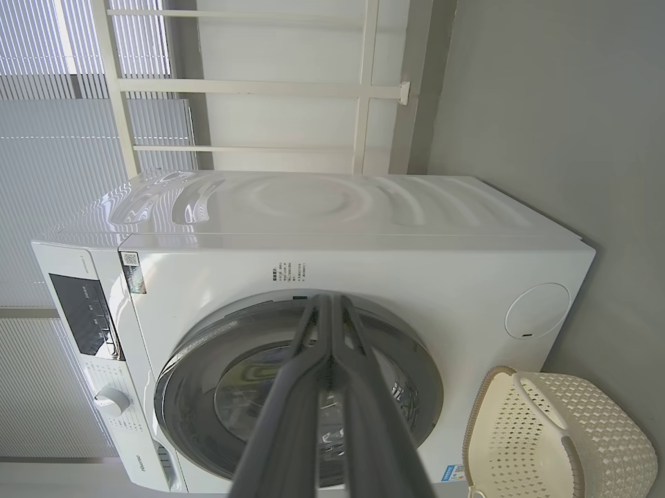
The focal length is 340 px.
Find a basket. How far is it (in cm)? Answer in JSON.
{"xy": [537, 445], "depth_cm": 61.0}
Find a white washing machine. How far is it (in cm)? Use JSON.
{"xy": [186, 267], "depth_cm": 44.4}
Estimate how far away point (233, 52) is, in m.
1.027
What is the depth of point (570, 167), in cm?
55.3
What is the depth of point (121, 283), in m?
0.455
